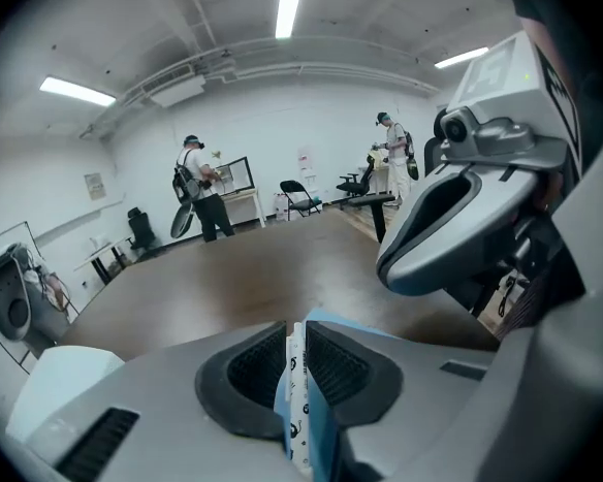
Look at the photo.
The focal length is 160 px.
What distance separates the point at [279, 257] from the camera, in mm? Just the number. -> 283
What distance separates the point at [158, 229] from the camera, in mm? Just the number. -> 2785
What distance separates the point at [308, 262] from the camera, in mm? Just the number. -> 254
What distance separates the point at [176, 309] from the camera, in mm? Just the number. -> 187
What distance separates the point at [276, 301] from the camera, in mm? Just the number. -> 185
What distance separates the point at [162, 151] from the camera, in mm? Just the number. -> 2274
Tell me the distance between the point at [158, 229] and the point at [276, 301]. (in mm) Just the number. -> 4160
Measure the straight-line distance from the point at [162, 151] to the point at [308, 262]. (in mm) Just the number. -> 3965
